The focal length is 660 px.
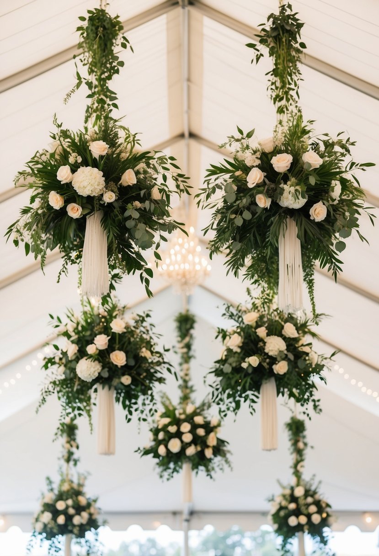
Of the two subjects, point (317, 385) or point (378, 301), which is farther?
point (317, 385)

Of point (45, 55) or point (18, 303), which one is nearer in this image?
point (45, 55)

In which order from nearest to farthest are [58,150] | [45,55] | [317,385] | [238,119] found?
1. [58,150]
2. [45,55]
3. [238,119]
4. [317,385]

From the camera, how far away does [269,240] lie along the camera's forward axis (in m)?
3.36

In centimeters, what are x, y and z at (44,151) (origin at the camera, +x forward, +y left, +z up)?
(320, 70, 61)

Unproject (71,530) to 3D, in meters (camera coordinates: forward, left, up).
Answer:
(7.98, 1.42, -3.05)

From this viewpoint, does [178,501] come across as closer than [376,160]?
No

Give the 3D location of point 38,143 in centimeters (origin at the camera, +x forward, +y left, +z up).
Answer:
(562, 129, 114)

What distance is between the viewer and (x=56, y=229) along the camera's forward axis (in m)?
3.25

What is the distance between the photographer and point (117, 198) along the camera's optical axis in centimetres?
318

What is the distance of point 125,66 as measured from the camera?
5531mm

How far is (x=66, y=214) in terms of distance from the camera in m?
3.22

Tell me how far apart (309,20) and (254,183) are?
1846 millimetres

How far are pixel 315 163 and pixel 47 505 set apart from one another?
255 inches

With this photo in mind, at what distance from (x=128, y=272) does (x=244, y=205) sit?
0.70 metres

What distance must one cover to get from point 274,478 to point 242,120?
262 inches

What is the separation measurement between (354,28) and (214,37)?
5.20 feet

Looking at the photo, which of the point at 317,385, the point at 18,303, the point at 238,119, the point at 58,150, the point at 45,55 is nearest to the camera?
the point at 58,150

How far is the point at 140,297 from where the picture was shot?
10453mm

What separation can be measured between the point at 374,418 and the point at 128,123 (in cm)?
606

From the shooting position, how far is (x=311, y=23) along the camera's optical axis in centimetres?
439

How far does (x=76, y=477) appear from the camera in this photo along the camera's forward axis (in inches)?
453

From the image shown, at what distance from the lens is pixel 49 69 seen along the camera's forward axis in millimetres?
4863
